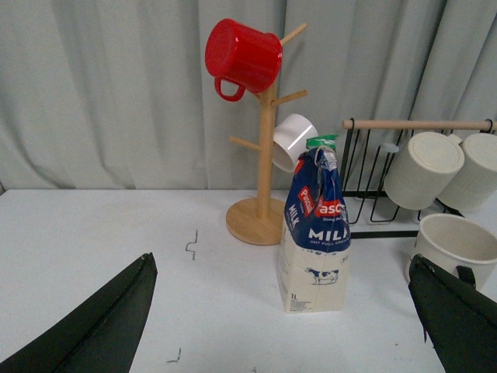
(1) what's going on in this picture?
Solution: a gripper faces a white tabletop with a milk carton, a wooden stand holding mugs, and a rack with white cups, in front of a pale curtain.
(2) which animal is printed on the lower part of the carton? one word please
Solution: cow
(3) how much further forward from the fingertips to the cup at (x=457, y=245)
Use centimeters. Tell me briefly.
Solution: 25.3 cm in the pointing direction.
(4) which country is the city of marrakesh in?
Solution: morocco
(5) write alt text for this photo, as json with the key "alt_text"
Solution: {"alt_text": "a milk carton on a white table beside a wooden mug stand and a dark wire rack with white cups, with black gripper fingers in the lower corners"}
